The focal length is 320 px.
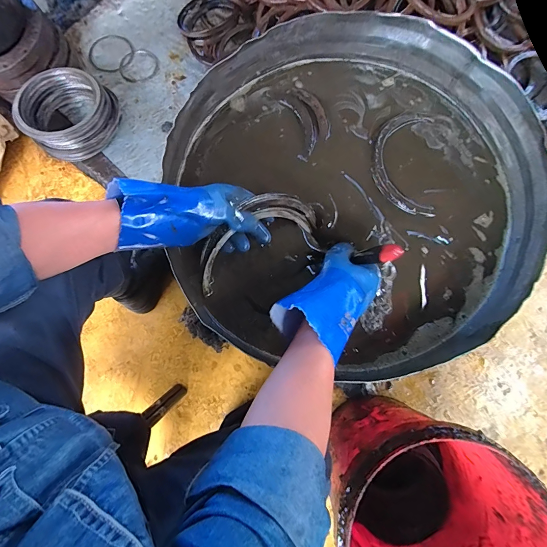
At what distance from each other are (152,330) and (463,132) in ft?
2.616

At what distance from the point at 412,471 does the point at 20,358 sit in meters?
0.777

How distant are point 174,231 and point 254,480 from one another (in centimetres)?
28.7

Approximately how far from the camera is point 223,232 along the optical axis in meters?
0.468

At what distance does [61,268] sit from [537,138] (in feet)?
2.269

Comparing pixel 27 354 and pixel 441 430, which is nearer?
pixel 27 354

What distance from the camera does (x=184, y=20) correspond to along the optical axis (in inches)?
35.49

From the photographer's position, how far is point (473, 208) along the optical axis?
21.87 inches

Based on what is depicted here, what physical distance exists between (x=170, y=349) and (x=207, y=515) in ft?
1.948

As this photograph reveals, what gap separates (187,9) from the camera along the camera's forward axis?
916 millimetres

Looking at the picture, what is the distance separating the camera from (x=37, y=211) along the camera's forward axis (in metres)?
0.318

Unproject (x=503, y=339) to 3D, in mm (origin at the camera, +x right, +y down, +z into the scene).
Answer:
(556, 159, 832)

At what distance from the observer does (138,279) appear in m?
0.710

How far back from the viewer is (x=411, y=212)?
21.60 inches

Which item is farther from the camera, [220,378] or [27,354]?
[220,378]

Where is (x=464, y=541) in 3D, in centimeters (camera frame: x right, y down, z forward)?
(33.5, 47.4, 61.6)

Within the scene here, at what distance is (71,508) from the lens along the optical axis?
0.662 feet

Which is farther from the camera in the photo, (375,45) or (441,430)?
(375,45)

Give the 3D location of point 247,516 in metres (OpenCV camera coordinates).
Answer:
(-0.020, 0.176, 0.237)

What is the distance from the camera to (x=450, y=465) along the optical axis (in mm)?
722

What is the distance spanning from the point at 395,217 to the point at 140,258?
55.3cm

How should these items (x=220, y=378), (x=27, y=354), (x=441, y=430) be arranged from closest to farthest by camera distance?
(x=27, y=354) < (x=441, y=430) < (x=220, y=378)

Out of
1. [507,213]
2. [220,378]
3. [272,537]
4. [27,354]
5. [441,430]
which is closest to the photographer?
[272,537]
